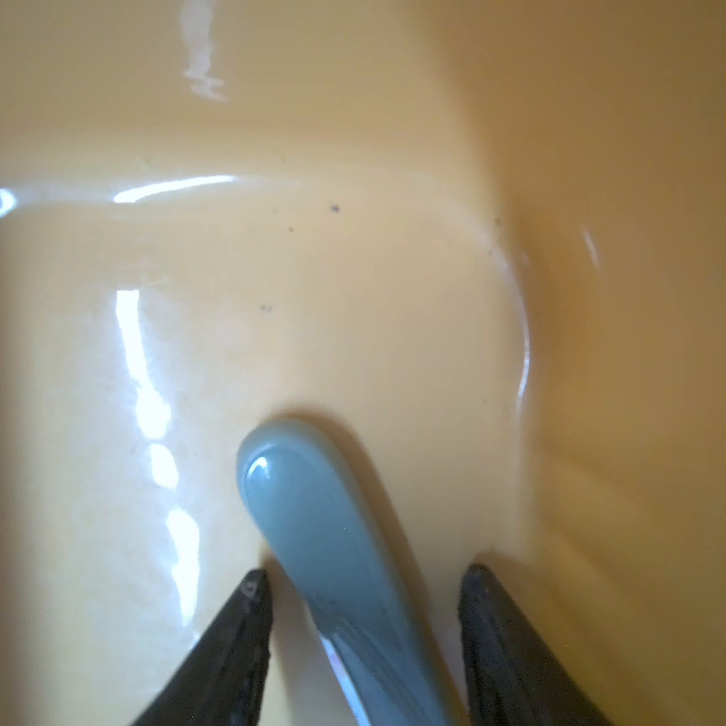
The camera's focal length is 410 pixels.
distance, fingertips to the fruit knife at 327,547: 1.4 cm
